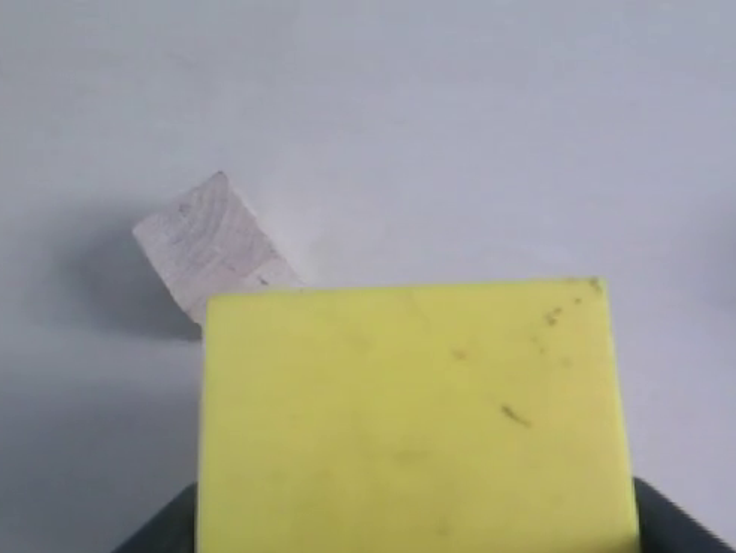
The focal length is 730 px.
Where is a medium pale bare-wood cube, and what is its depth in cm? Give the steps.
Pixel: (208, 247)
Edge pixels: (168, 287), (258, 228)
Size in the image = √((258 - 168)² + (287 - 228)²) = 108 px
Real size ≈ 3.7 cm
Distance = focal length · real size / size in the image = 730 · 3.7 / 108 = 25.0 cm
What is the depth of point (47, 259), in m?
0.305
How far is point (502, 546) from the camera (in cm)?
9.3
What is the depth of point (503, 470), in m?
0.096
